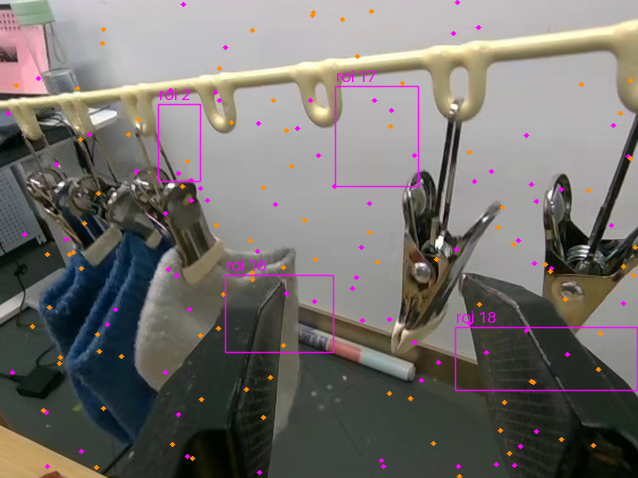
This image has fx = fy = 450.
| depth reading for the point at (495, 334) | 9 centimetres |
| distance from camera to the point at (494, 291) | 9 centimetres |
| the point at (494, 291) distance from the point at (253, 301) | 5 centimetres |
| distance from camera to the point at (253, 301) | 8 centimetres |
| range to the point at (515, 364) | 8 centimetres |
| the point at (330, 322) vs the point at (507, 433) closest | the point at (507, 433) |
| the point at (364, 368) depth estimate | 116 centimetres |
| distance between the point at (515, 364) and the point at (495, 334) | 1 centimetre |
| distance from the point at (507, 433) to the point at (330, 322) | 114 centimetres |
